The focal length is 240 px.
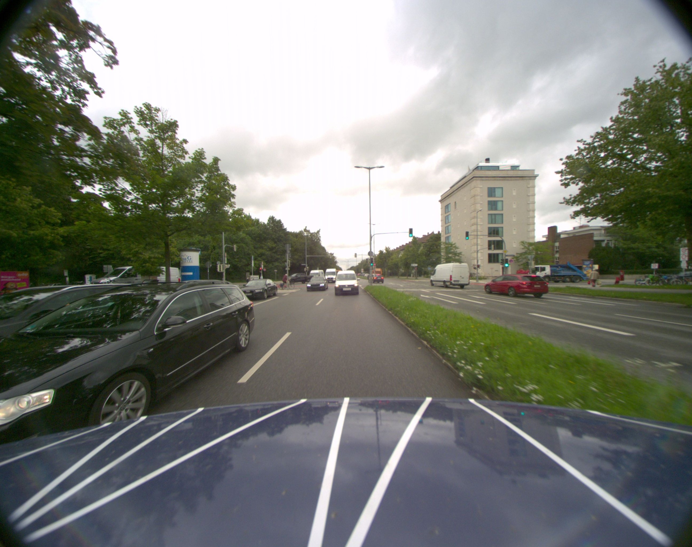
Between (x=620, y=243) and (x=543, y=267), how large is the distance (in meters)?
30.9

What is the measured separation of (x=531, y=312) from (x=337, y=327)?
7.84 metres

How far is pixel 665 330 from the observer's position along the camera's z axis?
6.72m

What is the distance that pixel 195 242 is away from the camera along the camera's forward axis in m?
46.7

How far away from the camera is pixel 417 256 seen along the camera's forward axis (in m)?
59.0

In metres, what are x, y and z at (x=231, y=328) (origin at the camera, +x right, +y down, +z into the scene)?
(-2.17, 0.97, 4.55)

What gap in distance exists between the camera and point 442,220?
68.6m

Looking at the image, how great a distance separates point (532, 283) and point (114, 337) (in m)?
17.7

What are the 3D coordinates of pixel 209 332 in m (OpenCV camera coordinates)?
(-2.22, 0.91, 3.92)

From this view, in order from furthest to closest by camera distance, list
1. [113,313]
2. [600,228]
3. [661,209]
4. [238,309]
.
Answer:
[600,228], [661,209], [238,309], [113,313]

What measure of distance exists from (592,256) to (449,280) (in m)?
48.9

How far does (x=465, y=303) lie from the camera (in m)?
12.8

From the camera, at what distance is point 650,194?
10.8 metres

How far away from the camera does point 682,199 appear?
35.9ft

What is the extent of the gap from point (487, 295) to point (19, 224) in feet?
84.7

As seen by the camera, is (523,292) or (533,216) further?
(533,216)

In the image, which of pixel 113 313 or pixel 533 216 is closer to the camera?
pixel 113 313

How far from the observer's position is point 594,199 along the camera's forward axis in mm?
15360

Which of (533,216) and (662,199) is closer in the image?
(662,199)

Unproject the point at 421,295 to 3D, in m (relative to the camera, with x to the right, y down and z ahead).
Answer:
(5.24, 1.32, 17.25)

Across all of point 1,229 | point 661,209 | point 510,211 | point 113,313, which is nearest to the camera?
point 113,313

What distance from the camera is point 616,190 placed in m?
14.4

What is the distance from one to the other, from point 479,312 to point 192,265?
69.6 feet
